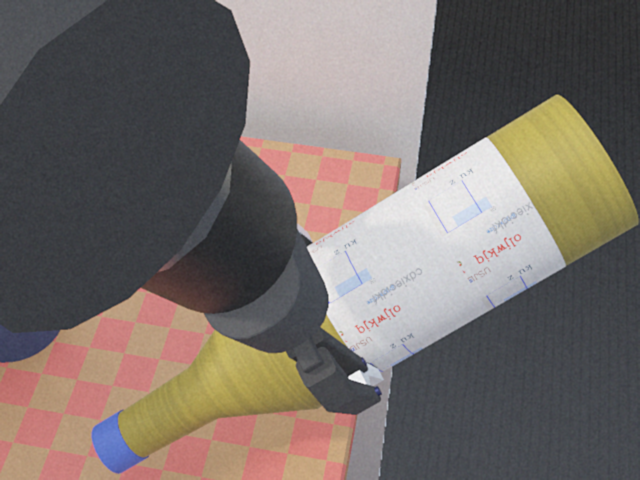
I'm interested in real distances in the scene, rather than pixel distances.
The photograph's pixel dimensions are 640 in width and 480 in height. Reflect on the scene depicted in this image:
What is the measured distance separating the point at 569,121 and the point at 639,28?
1778mm

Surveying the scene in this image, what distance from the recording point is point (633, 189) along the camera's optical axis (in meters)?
1.75

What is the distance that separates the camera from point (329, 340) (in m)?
0.36

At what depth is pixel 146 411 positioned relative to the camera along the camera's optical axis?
1.537 ft

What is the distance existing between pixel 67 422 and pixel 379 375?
204mm

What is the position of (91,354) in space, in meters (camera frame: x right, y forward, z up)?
(-0.142, 0.549, -0.071)

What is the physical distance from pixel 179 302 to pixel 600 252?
1465 millimetres

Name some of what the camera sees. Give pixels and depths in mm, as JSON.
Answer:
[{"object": "bottle", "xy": [410, 272], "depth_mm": 419}]

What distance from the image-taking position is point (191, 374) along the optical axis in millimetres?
464

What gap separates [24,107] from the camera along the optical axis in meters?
0.16

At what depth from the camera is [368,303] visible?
423 millimetres

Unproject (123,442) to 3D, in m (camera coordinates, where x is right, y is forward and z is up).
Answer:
(-0.105, 0.469, -0.108)

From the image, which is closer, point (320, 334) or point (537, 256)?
point (320, 334)

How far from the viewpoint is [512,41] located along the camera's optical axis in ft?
6.57

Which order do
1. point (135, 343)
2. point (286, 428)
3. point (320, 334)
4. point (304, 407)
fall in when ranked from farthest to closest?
1. point (135, 343)
2. point (286, 428)
3. point (304, 407)
4. point (320, 334)

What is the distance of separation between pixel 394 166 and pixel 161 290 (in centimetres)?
36.8

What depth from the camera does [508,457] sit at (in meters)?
1.42

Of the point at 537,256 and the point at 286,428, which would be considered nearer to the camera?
the point at 537,256
